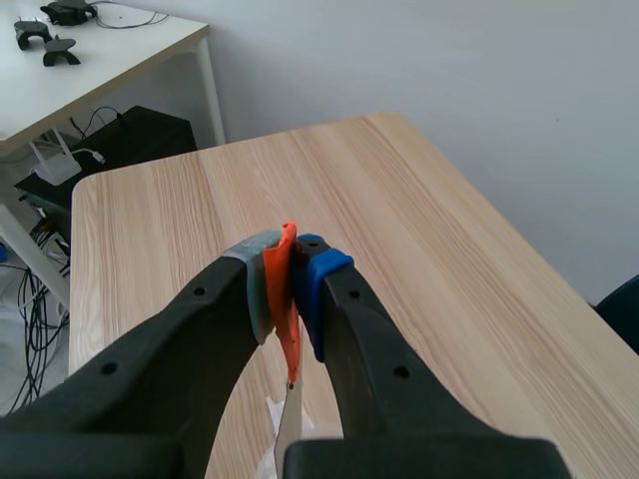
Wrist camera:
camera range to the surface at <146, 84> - 127.0 centimetres
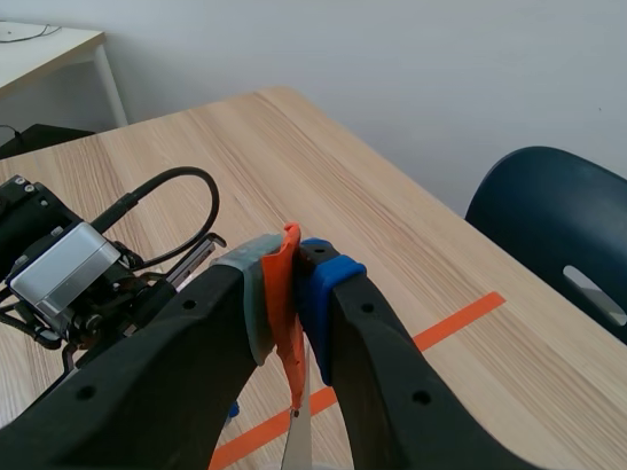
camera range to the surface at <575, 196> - 59.1 centimetres
